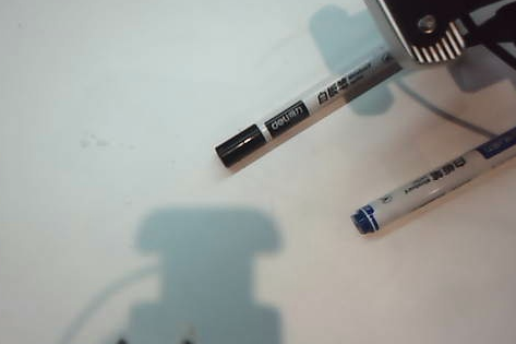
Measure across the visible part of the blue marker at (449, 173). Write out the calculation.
True span: about 1.5 cm
Edge pixels: (445, 164), (457, 187)
Span in the image = sqrt((457 - 445)^2 + (187 - 164)^2) = 26 px
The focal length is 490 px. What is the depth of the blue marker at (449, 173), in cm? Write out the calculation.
Depth = focal length * true span / span in the image = 490 * 1.5 / 26 = 28.3 cm
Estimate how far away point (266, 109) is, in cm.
33.5
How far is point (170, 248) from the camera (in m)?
0.326
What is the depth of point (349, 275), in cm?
30.0
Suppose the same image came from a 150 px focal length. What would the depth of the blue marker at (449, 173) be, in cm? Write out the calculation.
Depth = focal length * true span / span in the image = 150 * 1.5 / 26 = 8.7 cm
